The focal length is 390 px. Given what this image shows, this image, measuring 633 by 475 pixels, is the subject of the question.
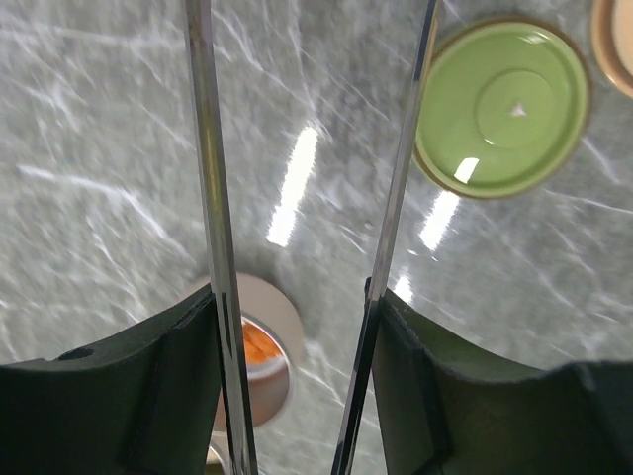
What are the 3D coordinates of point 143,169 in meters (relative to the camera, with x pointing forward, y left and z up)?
(0.299, 0.133, 0.055)

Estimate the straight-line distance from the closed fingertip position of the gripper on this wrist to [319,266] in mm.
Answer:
163

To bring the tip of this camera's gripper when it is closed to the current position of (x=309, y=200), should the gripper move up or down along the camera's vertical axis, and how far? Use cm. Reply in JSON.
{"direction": "up", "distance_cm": 4.8}

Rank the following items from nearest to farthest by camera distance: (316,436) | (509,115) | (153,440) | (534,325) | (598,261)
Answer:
1. (153,440)
2. (509,115)
3. (598,261)
4. (534,325)
5. (316,436)

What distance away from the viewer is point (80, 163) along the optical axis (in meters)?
0.303

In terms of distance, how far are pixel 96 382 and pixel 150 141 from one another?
26.9 cm

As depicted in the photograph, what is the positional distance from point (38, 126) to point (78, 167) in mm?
41

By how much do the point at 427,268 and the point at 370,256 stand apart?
0.046 metres

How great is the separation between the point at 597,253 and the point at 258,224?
0.838ft

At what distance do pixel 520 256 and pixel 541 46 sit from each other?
0.472 feet

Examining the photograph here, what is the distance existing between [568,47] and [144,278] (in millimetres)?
349

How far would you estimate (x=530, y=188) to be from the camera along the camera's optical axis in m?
0.258

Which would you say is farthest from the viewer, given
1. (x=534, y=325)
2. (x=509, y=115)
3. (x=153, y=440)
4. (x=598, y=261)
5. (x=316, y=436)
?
(x=316, y=436)

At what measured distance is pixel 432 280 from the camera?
1.002ft

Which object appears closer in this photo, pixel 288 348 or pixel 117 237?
pixel 288 348

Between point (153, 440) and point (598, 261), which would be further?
point (598, 261)

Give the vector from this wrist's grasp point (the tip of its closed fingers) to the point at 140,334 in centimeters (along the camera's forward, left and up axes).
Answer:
(-6.2, 3.4, -0.4)

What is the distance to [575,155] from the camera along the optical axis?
0.261 meters

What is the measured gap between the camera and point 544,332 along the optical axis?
1.018 ft

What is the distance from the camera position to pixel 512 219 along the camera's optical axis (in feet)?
0.922

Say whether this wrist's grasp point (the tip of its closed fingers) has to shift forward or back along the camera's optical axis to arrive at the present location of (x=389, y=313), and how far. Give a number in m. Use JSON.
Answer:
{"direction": "back", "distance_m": 0.041}

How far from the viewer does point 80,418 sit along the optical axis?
0.055m

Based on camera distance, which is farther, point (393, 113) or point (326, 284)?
point (326, 284)

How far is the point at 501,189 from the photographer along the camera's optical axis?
0.260 meters

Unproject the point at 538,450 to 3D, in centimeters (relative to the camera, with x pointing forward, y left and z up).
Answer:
(4.1, -2.4, -2.3)

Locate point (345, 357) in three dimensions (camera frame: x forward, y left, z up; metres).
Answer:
(0.340, -0.027, -0.103)

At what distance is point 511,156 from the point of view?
0.257 meters
